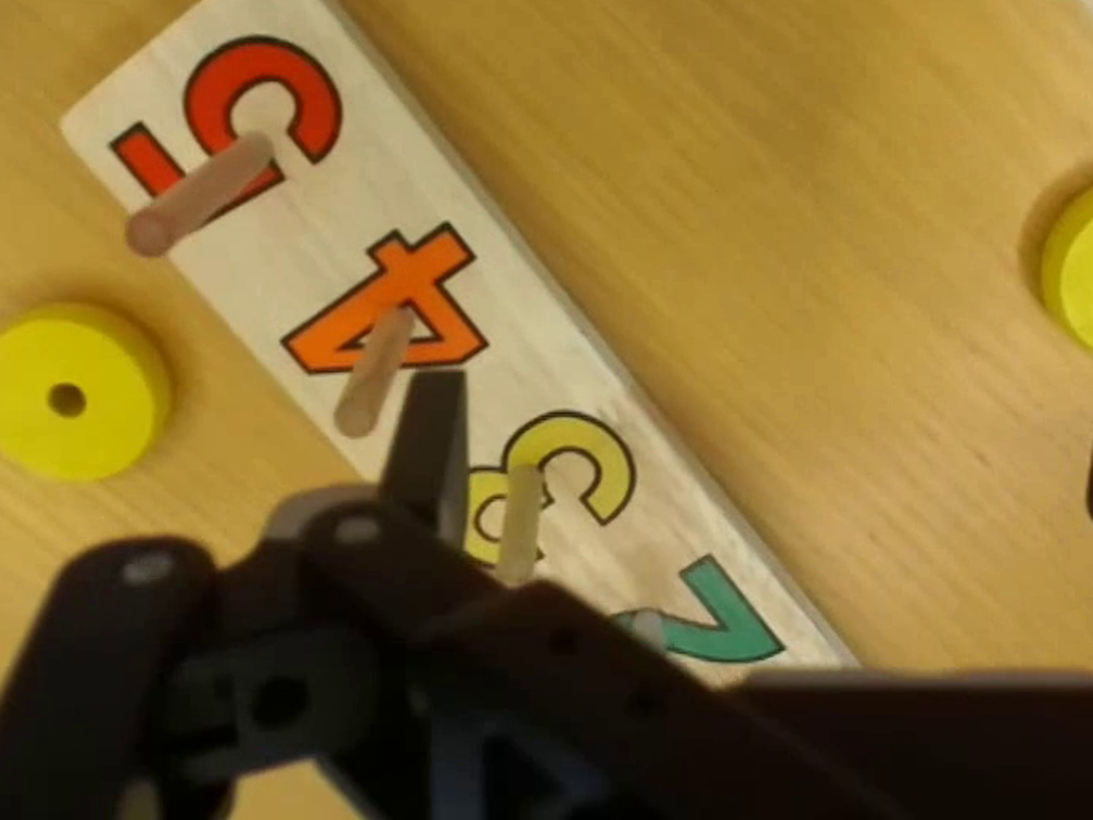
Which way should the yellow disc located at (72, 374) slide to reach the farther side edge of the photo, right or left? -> right
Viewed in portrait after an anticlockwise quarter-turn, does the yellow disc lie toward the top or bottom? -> bottom
